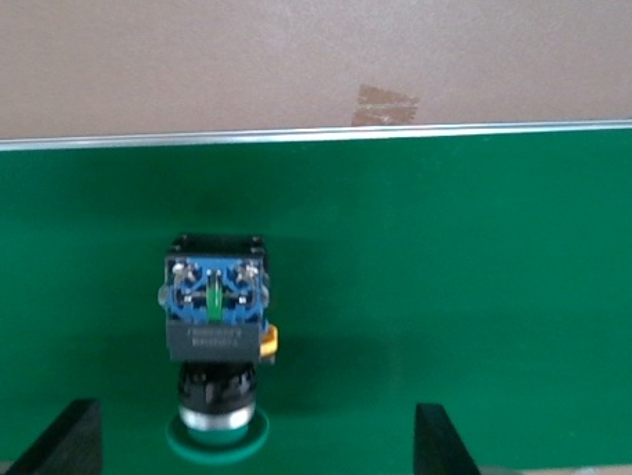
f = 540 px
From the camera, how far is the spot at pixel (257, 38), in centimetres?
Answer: 24.5 cm, roughly.
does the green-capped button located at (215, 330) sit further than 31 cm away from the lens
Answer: no
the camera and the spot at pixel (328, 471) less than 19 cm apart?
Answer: no
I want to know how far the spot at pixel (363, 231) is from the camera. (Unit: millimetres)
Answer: Close to 205 mm.
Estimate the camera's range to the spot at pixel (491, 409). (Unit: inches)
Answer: About 9.1 in.
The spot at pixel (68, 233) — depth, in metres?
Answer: Estimated at 0.198 m.
